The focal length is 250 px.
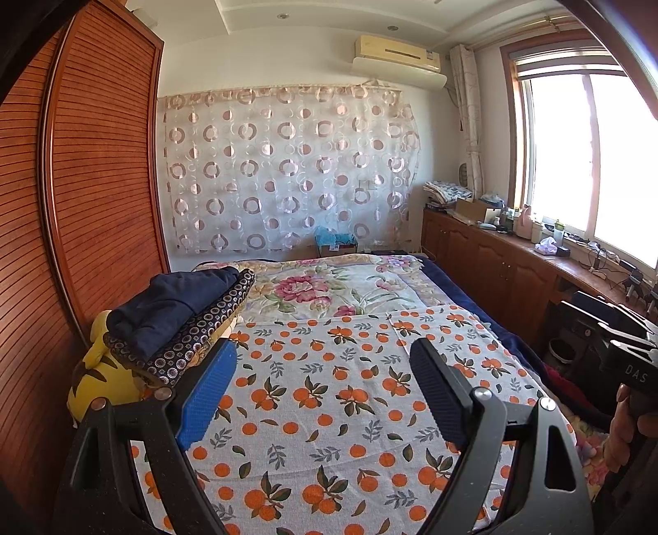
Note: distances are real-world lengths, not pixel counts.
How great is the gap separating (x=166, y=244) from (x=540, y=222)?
121.08 inches

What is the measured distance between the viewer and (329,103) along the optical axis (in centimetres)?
175.5

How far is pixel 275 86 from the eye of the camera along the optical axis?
1639 mm

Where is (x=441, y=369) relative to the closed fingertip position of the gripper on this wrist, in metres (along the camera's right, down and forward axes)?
(0.046, 0.000, -0.043)

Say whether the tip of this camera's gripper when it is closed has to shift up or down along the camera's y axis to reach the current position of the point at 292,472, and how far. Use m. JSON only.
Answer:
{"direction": "down", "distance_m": 0.182}

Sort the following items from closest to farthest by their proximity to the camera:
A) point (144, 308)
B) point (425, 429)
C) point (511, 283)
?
point (425, 429) < point (144, 308) < point (511, 283)

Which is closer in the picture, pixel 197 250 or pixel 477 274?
pixel 477 274

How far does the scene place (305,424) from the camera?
0.293 meters

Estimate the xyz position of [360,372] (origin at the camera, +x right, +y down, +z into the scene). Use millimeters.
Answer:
(58, 146, 382)

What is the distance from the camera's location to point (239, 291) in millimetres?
451

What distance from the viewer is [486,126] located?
5.120 feet

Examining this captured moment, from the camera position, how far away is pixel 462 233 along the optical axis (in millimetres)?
1733

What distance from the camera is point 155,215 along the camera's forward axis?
1.084 m

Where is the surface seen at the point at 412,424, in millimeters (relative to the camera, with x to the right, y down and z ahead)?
(117, 191, 283)

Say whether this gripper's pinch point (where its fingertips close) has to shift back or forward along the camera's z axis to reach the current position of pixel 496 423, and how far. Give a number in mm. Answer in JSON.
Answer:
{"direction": "back", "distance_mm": 76}

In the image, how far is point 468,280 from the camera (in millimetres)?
1689

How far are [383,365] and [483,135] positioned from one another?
7.407ft

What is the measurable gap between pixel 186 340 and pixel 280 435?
185 millimetres

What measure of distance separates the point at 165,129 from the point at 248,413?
2343mm

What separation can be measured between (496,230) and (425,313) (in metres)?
1.521

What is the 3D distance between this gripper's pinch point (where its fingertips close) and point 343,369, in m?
0.282

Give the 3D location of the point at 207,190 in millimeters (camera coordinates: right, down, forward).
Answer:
(-980, -752, 1921)

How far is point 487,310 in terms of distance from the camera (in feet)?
4.922

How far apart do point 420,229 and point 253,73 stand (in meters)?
2.085

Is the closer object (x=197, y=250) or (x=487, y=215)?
(x=487, y=215)

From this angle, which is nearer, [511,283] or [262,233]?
[511,283]

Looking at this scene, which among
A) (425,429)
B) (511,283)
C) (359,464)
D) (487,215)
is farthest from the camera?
(487,215)
